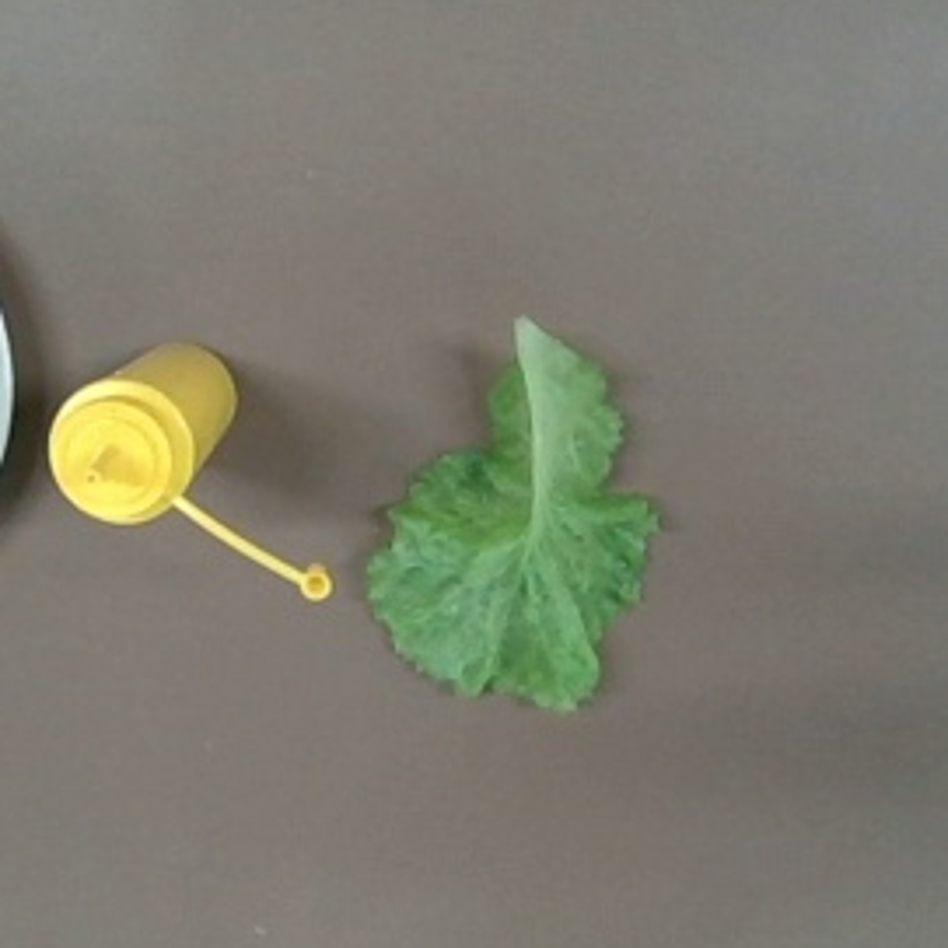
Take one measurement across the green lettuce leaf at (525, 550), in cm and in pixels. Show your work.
Physical size ≈ 13.8 cm
Edge pixels: (440, 679), (617, 414)
Size in the image = √((617 − 440)² + (679 − 414)²) = 319 px
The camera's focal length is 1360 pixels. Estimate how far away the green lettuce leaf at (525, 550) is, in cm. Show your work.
Distance from the camera = focal length × physical size / size in the image = 1360 × 13.8 / 319 = 58.8 cm
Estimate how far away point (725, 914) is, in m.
0.633
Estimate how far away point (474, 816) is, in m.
0.623
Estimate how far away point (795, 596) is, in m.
0.592
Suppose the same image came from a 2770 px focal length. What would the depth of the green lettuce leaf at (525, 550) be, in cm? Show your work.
Distance from the camera = focal length × physical size / size in the image = 2770 × 13.8 / 319 = 119.8 cm
